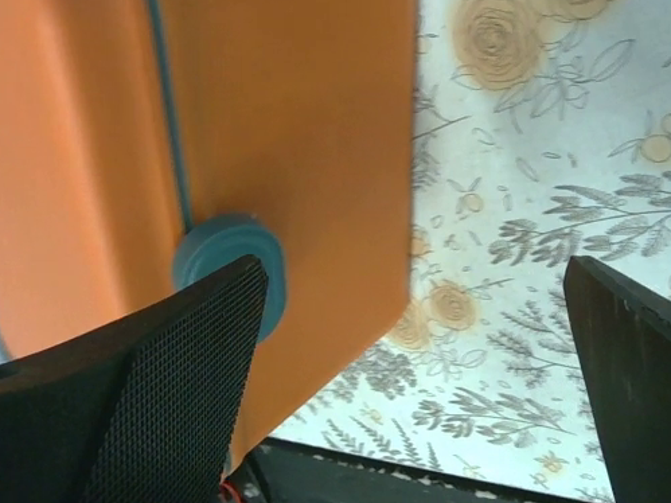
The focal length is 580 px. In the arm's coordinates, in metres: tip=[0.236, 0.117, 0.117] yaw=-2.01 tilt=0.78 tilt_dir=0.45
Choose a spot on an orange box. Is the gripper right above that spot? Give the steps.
Orange box: pixel (153, 67)
Where the gripper would land: (589, 150)
Error right in the picture ≈ -0.070 m
Error up in the picture ≈ 0.047 m
Picture right, in the arm's axes = (cos(yaw), sin(yaw)) = (cos(-2.01), sin(-2.01)) = (-0.425, -0.905)
Picture up, in the arm's axes = (-sin(yaw), cos(yaw)) = (0.905, -0.425)
Move = error right × picture right + error up × picture up = -0.070 × (-0.425, -0.905) + 0.047 × (0.905, -0.425) = (0.072, 0.043) m
Target = tip + move = (0.236, 0.117) + (0.072, 0.043) = (0.308, 0.160) m
Distance to move = √(0.072² + 0.043²) = 0.084 m
Lined up (within 0.02 m)? 0.084 ≥ 0.02, so no
